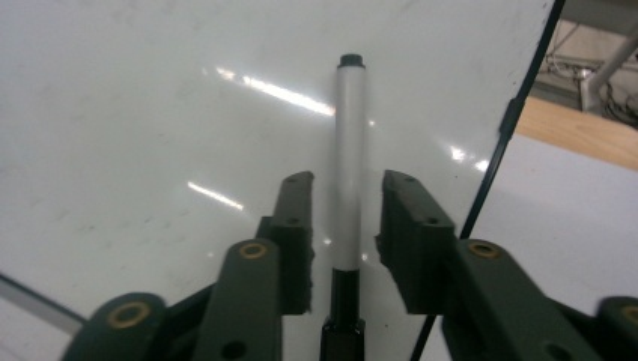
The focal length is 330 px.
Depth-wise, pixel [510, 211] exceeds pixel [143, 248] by 99 mm.
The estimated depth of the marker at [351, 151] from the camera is 97 mm.
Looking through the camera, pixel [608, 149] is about 319 mm away.
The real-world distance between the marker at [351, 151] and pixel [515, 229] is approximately 191 mm.
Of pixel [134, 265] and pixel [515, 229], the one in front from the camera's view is pixel [134, 265].
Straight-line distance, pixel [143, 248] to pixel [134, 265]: 9 mm.
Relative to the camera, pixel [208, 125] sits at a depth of 132 mm.
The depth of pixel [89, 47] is 143 mm.
